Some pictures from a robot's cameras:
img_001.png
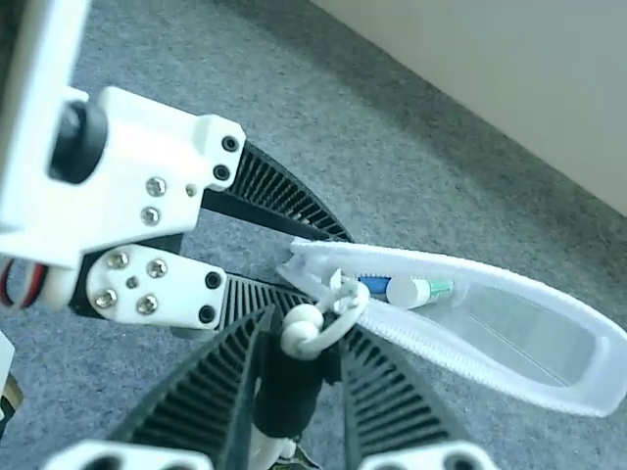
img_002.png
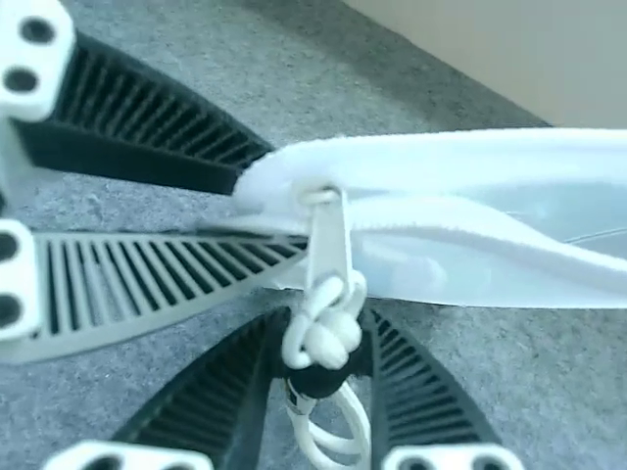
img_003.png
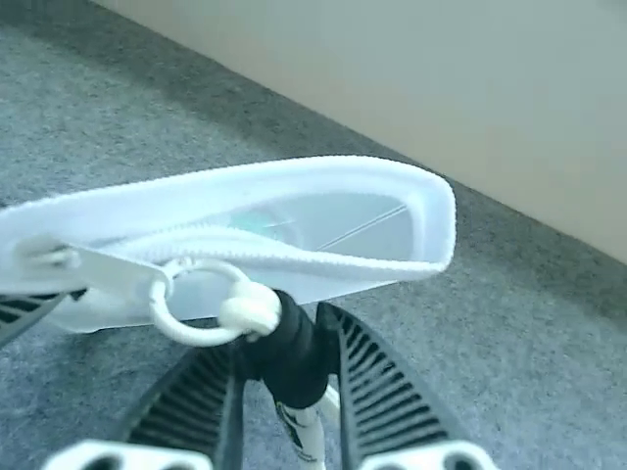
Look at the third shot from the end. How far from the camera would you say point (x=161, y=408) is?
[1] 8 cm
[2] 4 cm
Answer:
[1] 8 cm
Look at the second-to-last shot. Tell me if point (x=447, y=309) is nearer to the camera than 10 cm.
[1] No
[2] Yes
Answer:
[1] No
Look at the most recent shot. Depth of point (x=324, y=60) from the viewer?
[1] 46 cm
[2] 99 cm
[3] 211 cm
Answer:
[1] 46 cm
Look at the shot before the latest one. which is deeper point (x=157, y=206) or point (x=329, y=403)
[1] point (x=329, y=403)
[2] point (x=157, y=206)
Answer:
[2] point (x=157, y=206)
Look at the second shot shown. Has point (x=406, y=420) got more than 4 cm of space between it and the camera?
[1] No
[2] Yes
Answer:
[2] Yes
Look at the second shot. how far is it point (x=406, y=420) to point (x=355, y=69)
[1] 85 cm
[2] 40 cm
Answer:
[2] 40 cm
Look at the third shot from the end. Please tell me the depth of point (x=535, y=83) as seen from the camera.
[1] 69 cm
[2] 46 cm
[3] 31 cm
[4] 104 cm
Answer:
[2] 46 cm
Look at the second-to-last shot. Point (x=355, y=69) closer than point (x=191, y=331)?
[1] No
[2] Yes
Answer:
[1] No
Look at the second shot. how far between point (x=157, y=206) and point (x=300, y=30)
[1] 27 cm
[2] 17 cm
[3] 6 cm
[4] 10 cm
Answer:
[1] 27 cm
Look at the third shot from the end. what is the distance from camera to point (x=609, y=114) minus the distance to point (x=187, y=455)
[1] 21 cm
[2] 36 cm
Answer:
[2] 36 cm
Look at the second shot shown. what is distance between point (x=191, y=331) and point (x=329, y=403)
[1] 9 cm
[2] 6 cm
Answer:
[1] 9 cm
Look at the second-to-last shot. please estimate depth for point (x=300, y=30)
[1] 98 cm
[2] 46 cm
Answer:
[2] 46 cm
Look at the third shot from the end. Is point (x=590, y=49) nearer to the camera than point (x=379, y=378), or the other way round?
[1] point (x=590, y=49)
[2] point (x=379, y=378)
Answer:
[2] point (x=379, y=378)
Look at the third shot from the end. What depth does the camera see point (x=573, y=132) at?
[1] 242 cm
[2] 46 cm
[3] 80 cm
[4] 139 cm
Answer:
[2] 46 cm
